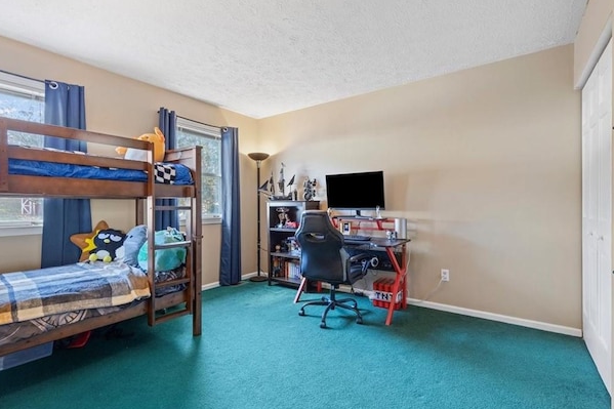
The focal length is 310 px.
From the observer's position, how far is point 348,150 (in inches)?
155

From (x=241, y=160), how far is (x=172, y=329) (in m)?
2.55

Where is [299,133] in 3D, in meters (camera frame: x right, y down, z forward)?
(-0.10, -0.99, 4.39)

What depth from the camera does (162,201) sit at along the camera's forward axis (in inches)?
140

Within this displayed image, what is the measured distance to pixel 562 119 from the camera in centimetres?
267

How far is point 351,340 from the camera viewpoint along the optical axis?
8.31 feet

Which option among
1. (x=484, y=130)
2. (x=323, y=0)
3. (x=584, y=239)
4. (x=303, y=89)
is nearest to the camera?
(x=323, y=0)

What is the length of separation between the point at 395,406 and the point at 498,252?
1.93m

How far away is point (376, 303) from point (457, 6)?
270 cm

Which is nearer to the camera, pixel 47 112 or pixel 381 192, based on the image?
pixel 47 112

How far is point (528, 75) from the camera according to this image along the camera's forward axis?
2817 millimetres

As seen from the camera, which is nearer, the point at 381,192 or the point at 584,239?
the point at 584,239

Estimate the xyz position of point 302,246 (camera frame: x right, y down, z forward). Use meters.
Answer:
(-0.04, 0.41, 3.00)

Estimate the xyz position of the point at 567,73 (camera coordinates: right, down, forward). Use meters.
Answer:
(2.19, -1.10, 2.65)

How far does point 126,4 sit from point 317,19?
1297 millimetres

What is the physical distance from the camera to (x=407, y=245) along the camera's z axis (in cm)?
346

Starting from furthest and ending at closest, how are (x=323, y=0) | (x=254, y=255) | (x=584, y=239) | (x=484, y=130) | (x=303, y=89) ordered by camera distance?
(x=254, y=255), (x=303, y=89), (x=484, y=130), (x=584, y=239), (x=323, y=0)

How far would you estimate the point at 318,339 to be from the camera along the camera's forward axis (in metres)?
2.55

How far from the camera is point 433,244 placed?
331cm

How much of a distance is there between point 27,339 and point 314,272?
2075mm

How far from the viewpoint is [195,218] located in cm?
264

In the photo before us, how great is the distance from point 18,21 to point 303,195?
314 centimetres

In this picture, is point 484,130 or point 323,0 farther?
point 484,130
